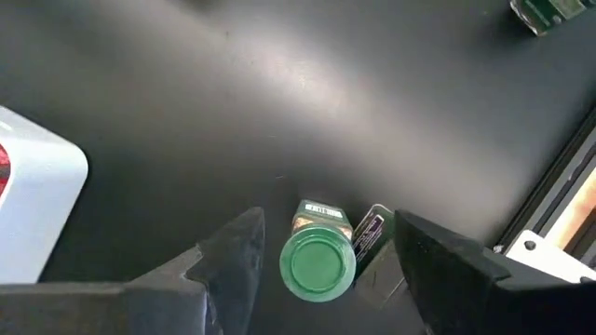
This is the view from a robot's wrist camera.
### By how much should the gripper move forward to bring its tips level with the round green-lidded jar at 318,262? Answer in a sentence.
To be level with the round green-lidded jar at 318,262, the gripper must still advance 0.046 meters.

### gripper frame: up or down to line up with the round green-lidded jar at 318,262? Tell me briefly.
Move the gripper down.

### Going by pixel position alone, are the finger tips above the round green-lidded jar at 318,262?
Yes.

